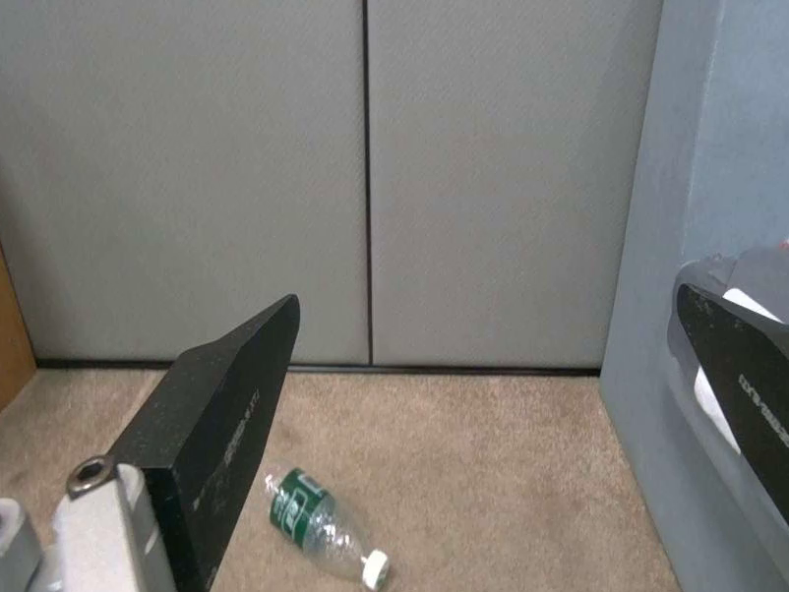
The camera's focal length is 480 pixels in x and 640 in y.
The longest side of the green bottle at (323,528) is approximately 20.5 centimetres.
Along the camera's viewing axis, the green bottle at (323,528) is 55.4 centimetres out.
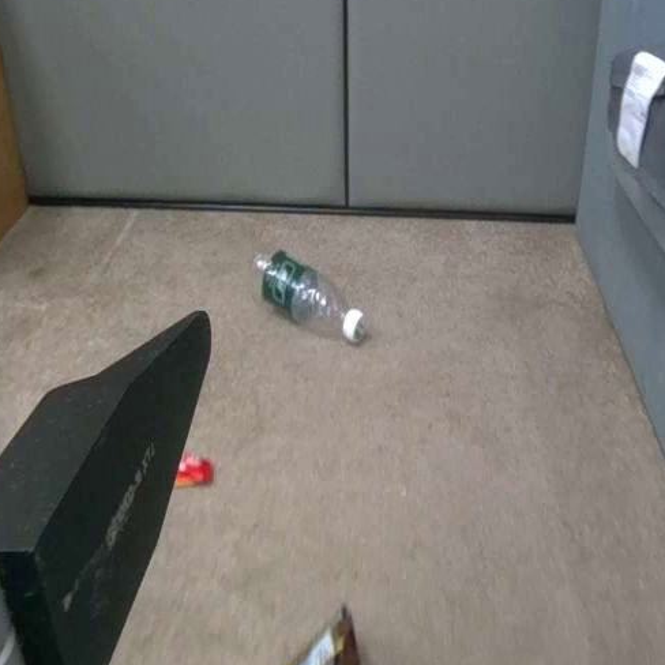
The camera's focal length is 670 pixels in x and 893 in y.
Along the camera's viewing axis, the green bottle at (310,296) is 89.6 centimetres out.
